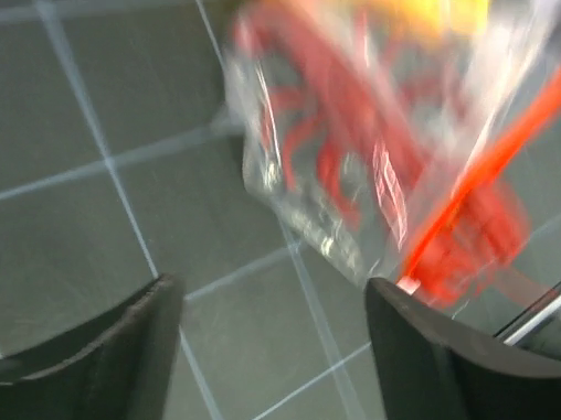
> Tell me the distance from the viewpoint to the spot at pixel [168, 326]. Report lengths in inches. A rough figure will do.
Roughly 5 inches from the viewpoint.
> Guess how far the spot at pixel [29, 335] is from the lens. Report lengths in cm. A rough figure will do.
Depth: 26 centimetres.
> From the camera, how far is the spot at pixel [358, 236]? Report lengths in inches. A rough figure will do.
Estimated at 15 inches.
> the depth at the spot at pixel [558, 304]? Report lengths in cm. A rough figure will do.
Its depth is about 50 centimetres.
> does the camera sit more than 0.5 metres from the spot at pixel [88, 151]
No
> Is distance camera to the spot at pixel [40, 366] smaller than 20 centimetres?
Yes
